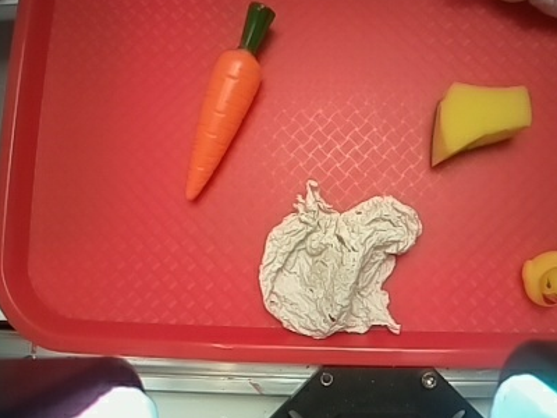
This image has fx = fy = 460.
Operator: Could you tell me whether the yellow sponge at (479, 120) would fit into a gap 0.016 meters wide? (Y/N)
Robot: N.
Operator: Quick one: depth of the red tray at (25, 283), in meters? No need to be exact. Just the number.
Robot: 0.30
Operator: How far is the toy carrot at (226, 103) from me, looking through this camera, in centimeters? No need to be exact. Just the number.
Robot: 29
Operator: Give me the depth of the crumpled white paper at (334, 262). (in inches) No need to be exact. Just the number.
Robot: 11
